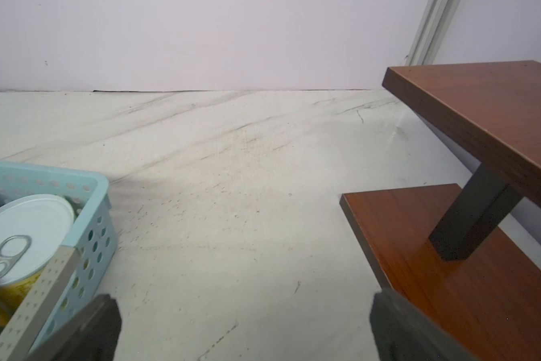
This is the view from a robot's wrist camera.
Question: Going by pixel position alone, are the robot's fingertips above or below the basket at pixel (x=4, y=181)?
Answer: Below.

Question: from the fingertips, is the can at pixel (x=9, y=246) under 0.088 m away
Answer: No.

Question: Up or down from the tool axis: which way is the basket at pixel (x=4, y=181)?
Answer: Down.

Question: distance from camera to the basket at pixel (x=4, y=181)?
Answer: Approximately 0.243 m.

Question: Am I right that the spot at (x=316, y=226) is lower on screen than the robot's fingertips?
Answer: No.

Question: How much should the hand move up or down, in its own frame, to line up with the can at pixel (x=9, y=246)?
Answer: Down by 0.063 m.

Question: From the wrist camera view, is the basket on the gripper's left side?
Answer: Yes.

